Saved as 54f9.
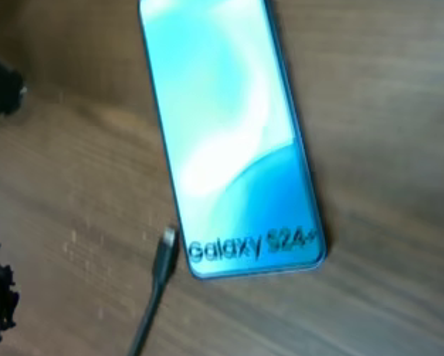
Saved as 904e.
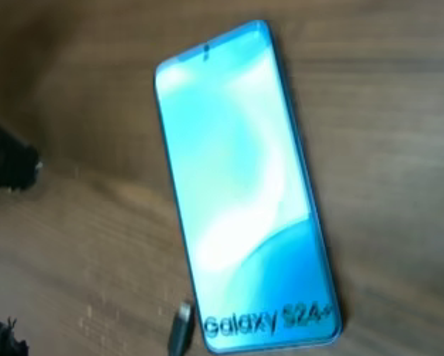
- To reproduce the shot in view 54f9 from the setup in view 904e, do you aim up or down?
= down
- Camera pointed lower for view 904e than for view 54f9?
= no
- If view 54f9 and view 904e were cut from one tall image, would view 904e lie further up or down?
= up
